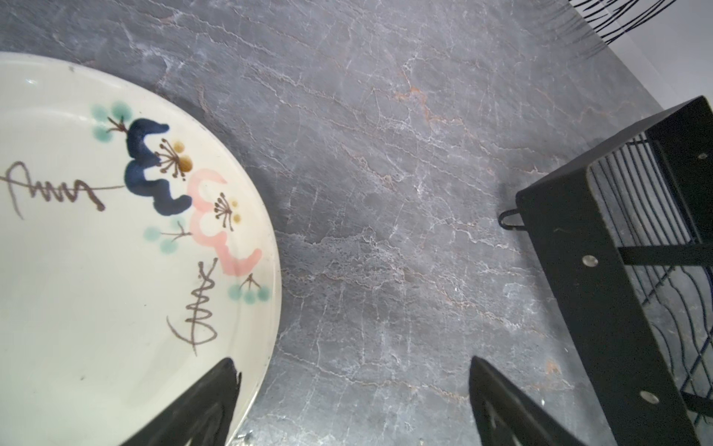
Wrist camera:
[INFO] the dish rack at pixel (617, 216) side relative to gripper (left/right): right
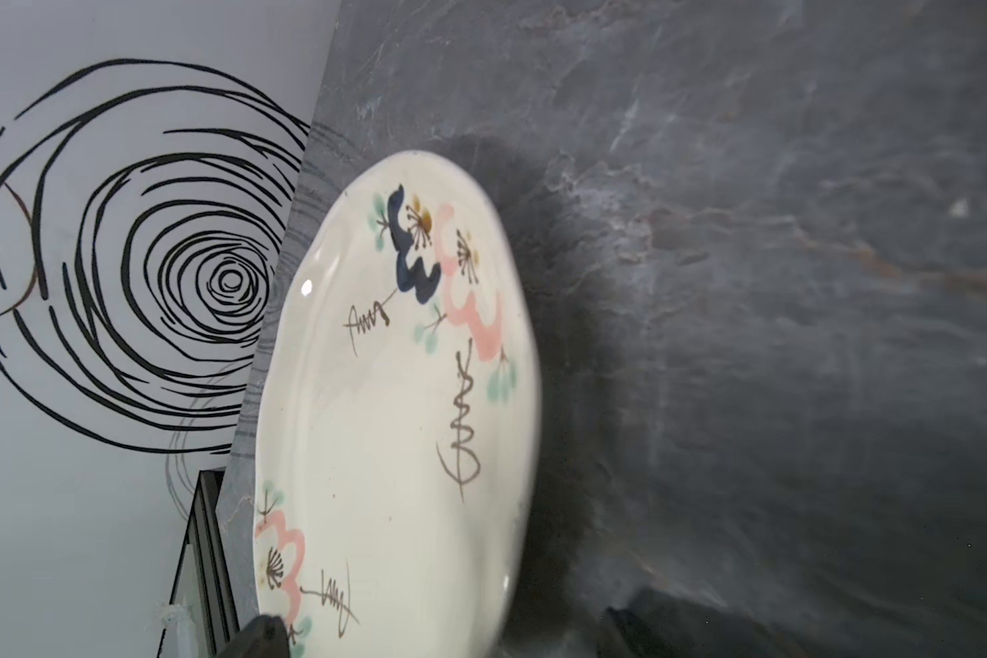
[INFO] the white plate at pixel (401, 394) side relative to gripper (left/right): left
